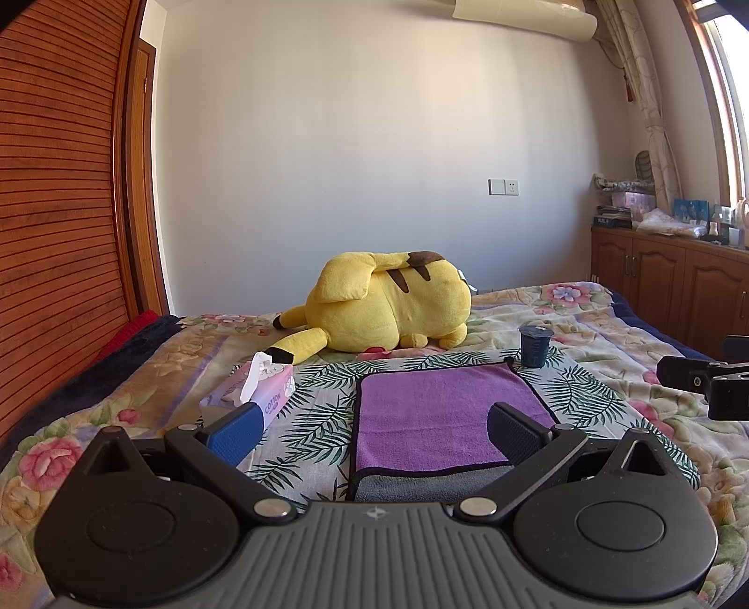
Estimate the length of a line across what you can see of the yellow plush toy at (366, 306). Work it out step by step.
Physical size ≈ 21.6 cm
Edges: (361, 252), (370, 347)
Apparent size = sqrt((370 - 361)^2 + (347 - 252)^2) = 95 px
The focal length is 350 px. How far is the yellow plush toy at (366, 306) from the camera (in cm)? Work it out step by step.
Distance from the camera = focal length * physical size / apparent size = 350 * 21.6 / 95 = 79.6 cm
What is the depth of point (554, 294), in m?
1.047
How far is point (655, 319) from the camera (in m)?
1.266
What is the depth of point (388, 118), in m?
1.556
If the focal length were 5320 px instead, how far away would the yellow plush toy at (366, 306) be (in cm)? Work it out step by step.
Distance from the camera = focal length * physical size / apparent size = 5320 * 21.6 / 95 = 1209.6 cm
